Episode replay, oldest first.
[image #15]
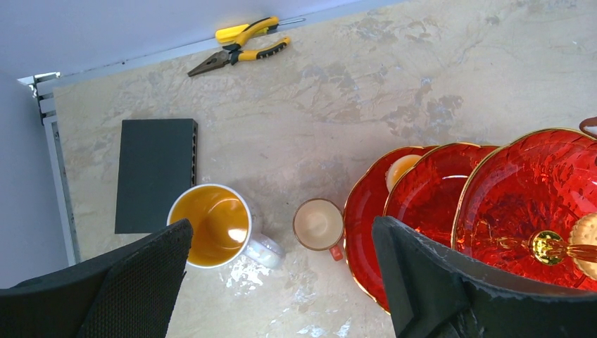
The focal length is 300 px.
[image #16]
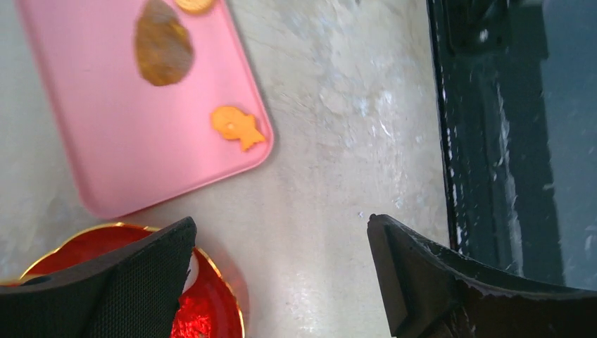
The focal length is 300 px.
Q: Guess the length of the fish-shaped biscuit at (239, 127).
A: 2.4 inches
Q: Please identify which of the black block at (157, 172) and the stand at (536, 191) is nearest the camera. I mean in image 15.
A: The stand
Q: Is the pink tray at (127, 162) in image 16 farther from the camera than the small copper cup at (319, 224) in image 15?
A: No
